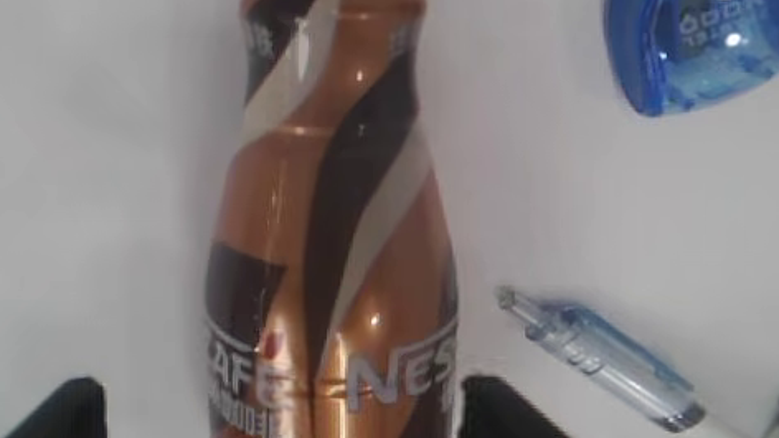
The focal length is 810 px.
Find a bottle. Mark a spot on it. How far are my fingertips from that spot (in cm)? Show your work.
Where the fingertips would meet: pixel (286, 434), depth: about 12.0 cm
Bottle: pixel (332, 270), depth: about 15.7 cm
Ahead = object depth - fingertip depth = 15.7 - 12.0 = 3.7 cm
Right of the fingertips: about 1.0 cm
Down from the fingertips: about -2.2 cm
Straight-line distance = sqrt(ahead^2 + right^2 + down^2) = sqrt(3.7^2 + 1.0^2 + (-2.2)^2) = 4.4 cm
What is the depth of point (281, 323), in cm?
16.1
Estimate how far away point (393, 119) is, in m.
0.158
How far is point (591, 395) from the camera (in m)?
0.237
